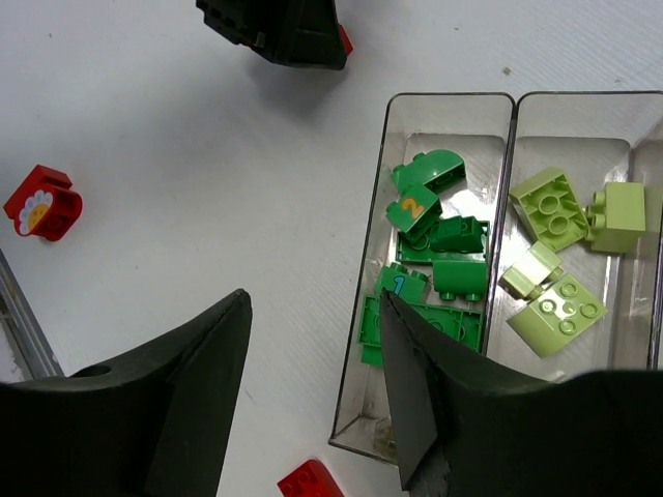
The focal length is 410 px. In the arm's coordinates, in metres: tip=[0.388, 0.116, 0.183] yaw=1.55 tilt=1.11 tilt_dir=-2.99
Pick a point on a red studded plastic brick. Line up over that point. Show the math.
Red studded plastic brick: at (309, 480)
Where the gripper would land: (393, 317)
Gap right in the picture ≈ -0.060 m
Gap up in the picture ≈ -0.117 m
Picture right, in the arm's axes = (cos(yaw), sin(yaw)) = (cos(1.55), sin(1.55)) = (0.021, 1.000)
Picture up, in the arm's axes = (-sin(yaw), cos(yaw)) = (-1.000, 0.021)
Move = gap right · picture right + gap up · picture up = -0.060 · (0.021, 1.000) + (-0.117) · (-1.000, 0.021) = (0.116, -0.062) m
New position = tip + move = (0.388, 0.116) + (0.116, -0.062) = (0.504, 0.054) m
Length of the move = √(0.116² + (-0.062)²) = 0.132 m
Lined up before moving (within 0.02 m)? 0.132 ≥ 0.02, so no
